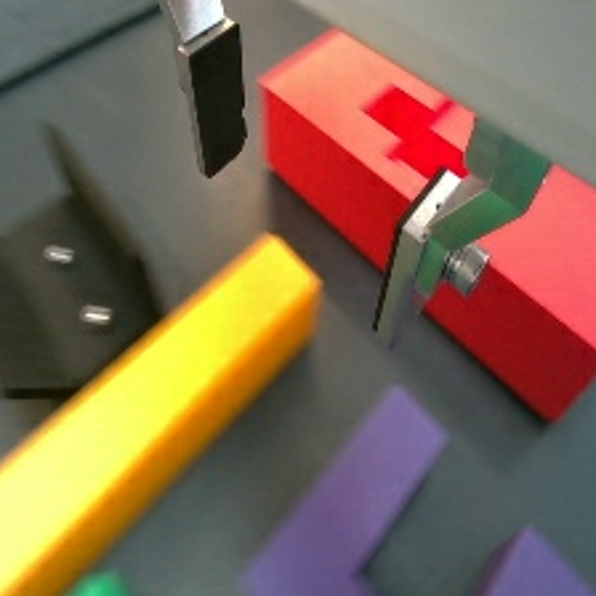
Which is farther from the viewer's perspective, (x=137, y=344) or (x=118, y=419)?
(x=137, y=344)

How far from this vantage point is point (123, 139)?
0.339 m

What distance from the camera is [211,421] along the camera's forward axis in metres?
0.209

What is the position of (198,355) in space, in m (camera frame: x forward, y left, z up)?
(0.201, 0.049, -0.021)

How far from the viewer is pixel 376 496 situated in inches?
7.09

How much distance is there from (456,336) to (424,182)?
72 millimetres

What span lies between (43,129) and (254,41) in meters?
0.205

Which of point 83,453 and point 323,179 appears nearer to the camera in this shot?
point 83,453

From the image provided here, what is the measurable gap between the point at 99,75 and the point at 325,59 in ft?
0.732

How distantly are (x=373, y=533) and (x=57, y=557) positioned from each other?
0.435ft

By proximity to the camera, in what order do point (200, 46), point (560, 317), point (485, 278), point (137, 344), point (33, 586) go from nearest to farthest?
point (200, 46)
point (33, 586)
point (560, 317)
point (485, 278)
point (137, 344)

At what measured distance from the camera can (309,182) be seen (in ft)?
0.958

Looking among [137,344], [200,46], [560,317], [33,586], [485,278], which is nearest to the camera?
[200,46]

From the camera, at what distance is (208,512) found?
0.665 ft

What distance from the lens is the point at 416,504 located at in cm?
20.9

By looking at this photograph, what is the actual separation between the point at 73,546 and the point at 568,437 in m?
0.250

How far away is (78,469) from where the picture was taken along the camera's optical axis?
0.566ft

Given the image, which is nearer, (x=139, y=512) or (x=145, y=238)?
(x=139, y=512)

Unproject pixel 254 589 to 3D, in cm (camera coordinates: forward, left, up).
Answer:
(16.1, 1.7, -8.7)

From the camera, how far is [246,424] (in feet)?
0.740

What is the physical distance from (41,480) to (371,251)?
0.206 meters

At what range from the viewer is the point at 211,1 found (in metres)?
0.130

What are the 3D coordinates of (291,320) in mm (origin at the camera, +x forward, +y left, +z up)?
(224, 4, -9)
